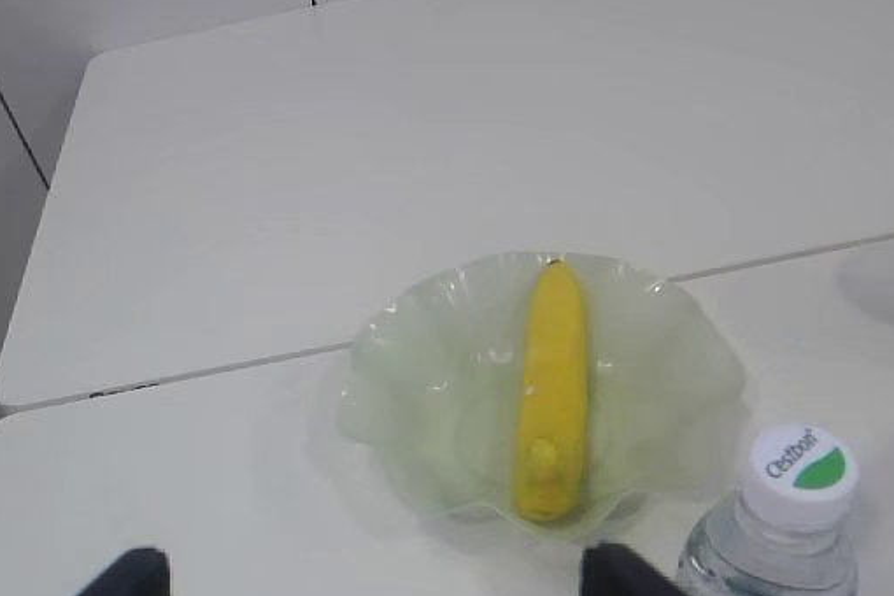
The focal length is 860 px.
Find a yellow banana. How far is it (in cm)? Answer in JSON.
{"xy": [556, 390], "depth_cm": 48.2}
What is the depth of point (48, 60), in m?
1.036
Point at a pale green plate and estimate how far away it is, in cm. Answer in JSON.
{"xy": [432, 395], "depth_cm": 54.0}
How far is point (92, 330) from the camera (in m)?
0.669
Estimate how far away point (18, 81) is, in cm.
105.2
